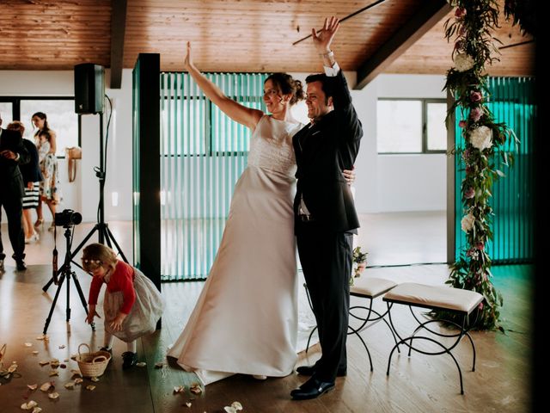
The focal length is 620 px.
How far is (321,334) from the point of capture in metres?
2.99

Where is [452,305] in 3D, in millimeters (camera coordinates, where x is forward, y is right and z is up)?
(3072, 885, -495)

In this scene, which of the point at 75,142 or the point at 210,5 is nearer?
the point at 210,5

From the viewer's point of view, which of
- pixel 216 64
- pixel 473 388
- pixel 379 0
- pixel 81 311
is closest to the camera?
pixel 473 388

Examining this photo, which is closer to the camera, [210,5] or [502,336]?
[502,336]

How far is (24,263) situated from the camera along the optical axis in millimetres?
6383

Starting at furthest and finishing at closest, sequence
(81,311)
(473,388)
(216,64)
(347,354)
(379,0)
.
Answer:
(216,64)
(379,0)
(81,311)
(347,354)
(473,388)

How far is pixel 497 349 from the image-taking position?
145 inches

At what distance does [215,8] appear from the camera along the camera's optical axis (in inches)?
329

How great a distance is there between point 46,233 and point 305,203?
23.7 ft

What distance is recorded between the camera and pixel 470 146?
4.14 meters

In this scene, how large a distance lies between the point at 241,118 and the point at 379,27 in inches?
246

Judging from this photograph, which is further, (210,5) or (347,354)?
(210,5)

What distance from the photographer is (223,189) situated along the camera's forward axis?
6.46 meters

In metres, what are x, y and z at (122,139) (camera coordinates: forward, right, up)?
(11.10, -2.75, 1.20)

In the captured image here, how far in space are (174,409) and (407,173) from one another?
11.0 m

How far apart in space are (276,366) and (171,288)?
2.72 metres

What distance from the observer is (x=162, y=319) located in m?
4.48

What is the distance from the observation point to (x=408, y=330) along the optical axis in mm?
4121

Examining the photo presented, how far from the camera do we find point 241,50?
948 centimetres

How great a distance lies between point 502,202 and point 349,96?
4643 mm

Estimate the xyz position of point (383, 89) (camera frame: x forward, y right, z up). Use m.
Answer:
(12.90, 2.28, 2.44)

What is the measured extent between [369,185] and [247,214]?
941cm
